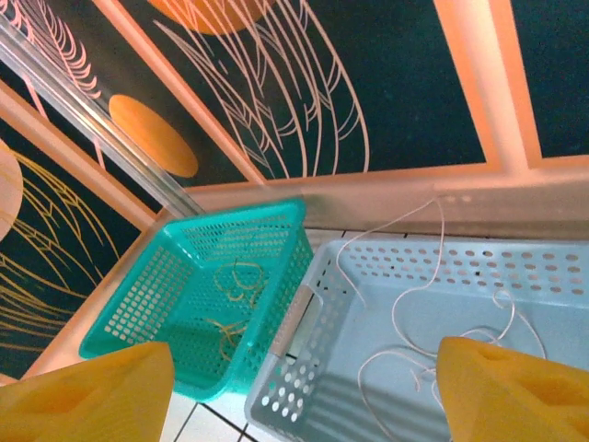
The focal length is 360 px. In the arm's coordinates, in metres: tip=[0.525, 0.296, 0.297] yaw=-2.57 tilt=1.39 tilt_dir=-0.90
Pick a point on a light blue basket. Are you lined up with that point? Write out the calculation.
Light blue basket: pixel (306, 400)
Where the gripper would land if it went straight down: below the image
Offset right in the image ~ -0.149 m
Offset up in the image ~ 0.135 m
Image right, in the arm's axes = (cos(yaw), sin(yaw)) = (cos(-2.57), sin(-2.57)) = (-0.841, -0.541)
Image up, in the arm's axes = (-sin(yaw), cos(yaw)) = (0.541, -0.841)
Move = offset right * image right + offset up * image up = -0.149 * (-0.841, -0.541) + 0.135 * (0.541, -0.841) = (0.198, -0.033) m
Goal = tip + move = (0.525, 0.296) + (0.198, -0.033) = (0.723, 0.263) m
Length of the move = sqrt(0.198**2 + (-0.033)**2) = 0.201 m
Lined up (within 0.02 m)? 0.201 >= 0.02, so no
